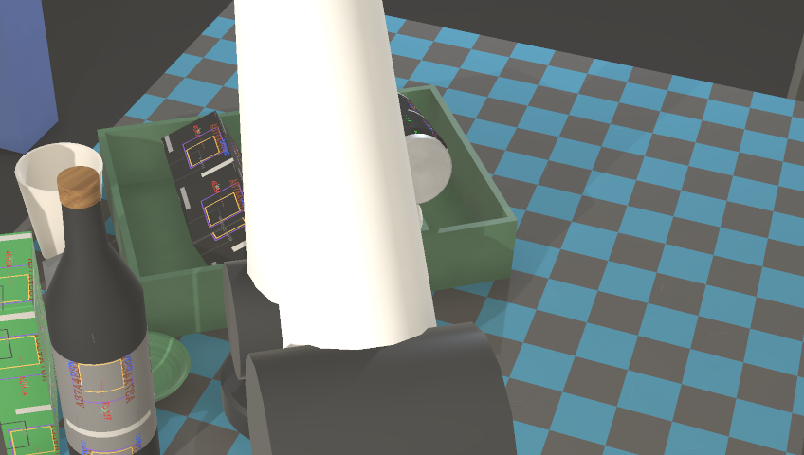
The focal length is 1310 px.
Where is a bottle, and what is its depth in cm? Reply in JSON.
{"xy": [99, 333], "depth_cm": 99.6}
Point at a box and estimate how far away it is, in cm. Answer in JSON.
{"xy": [210, 188], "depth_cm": 130.7}
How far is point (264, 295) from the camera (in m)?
1.09
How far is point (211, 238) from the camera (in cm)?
126.2
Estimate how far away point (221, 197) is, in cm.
129.1
